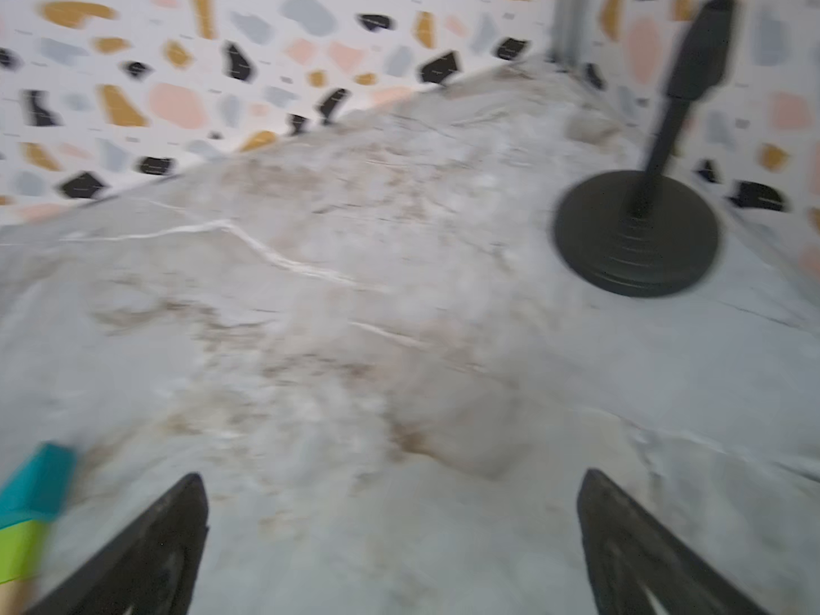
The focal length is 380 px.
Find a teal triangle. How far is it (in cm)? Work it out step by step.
Location: (31, 496)
Endpoints: (7, 481), (50, 521)
Size in the image = √((50 − 7)² + (521 − 481)²) = 59 px
Actual size ≈ 3.6 cm
Depth = focal length × actual size ÷ size in the image = 380 × 3.6 ÷ 59 = 23.2 cm
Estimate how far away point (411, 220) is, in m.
0.355
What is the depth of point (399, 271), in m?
0.322
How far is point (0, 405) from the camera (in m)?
0.320
